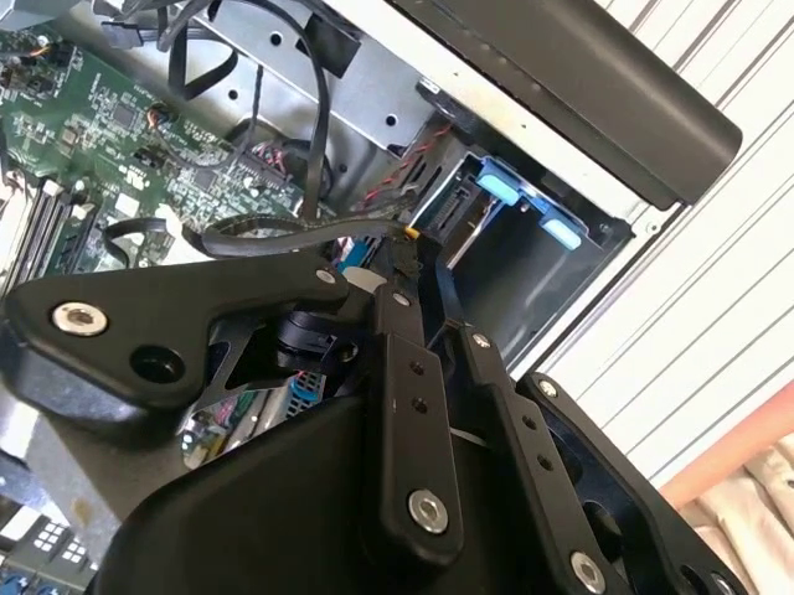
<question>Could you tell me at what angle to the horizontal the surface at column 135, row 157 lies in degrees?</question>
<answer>3</answer>
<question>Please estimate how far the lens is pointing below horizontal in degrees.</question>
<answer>65</answer>
